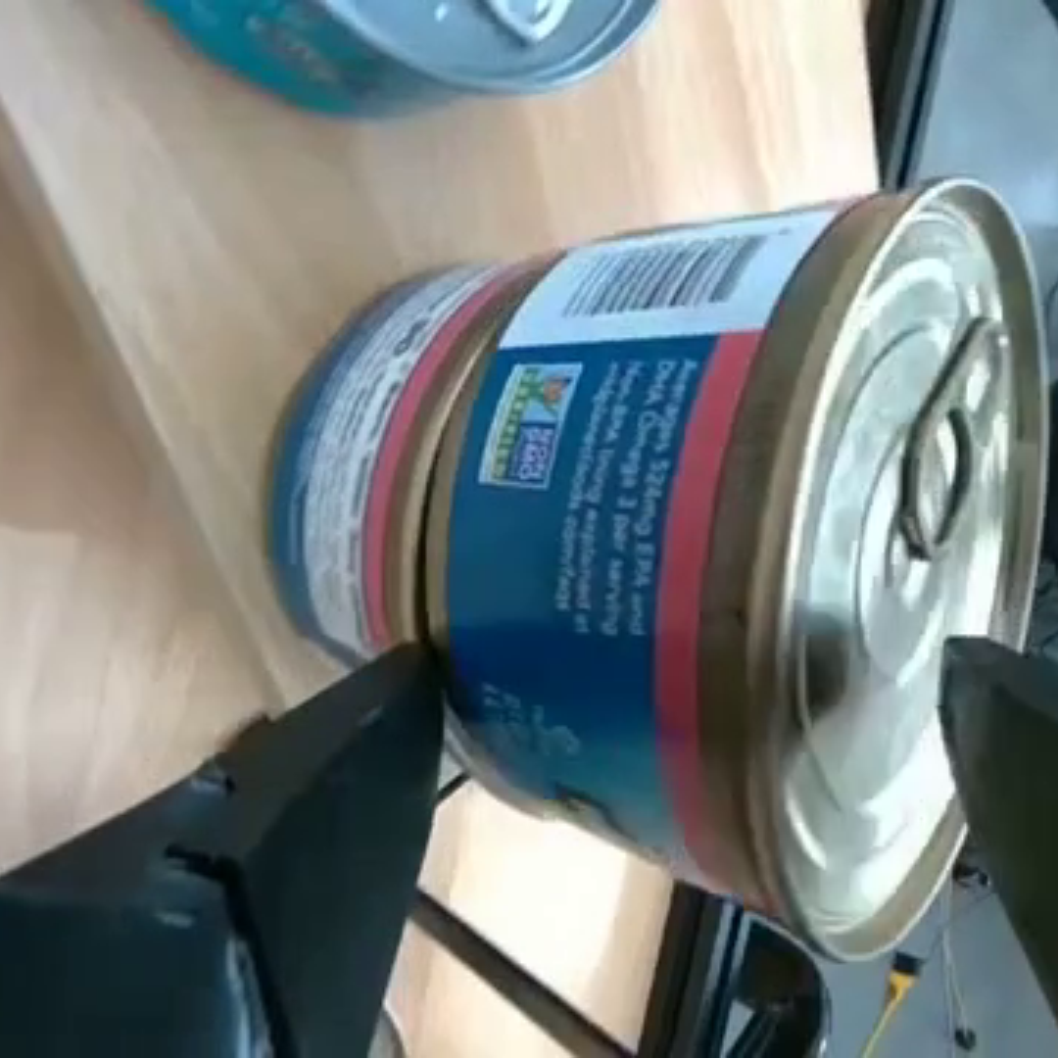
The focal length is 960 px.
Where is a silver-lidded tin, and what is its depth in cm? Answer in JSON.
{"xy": [739, 512], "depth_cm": 8.7}
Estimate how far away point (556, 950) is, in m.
0.28
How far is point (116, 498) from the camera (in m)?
0.17
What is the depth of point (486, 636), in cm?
10.5
